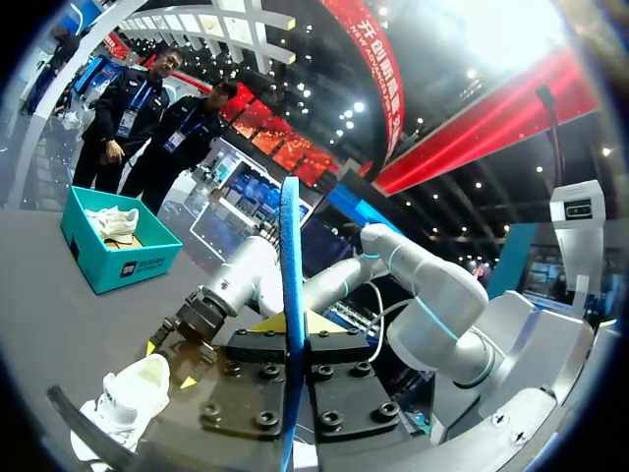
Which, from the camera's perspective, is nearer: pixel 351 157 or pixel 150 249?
pixel 150 249

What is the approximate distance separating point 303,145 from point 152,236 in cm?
570.7

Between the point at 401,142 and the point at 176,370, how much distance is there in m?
5.374

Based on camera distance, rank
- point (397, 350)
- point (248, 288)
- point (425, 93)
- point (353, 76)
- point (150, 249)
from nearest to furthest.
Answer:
point (397, 350) < point (248, 288) < point (150, 249) < point (425, 93) < point (353, 76)

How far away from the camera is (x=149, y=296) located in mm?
481

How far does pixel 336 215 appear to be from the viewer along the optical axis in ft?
8.396

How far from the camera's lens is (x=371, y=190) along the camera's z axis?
2451 mm

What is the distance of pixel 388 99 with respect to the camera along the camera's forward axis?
9.932ft

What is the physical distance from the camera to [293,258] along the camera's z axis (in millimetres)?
86

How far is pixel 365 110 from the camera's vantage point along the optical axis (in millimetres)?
4032

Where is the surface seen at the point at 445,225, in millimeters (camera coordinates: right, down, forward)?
(4131, -296, 5256)

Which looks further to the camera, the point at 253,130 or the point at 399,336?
the point at 253,130

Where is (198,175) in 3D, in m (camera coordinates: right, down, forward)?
(-3.096, -1.692, 5.123)

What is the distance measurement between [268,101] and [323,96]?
203.2cm

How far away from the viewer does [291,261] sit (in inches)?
3.38

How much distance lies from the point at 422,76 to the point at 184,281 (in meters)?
4.273

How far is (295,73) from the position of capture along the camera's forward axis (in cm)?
417.3
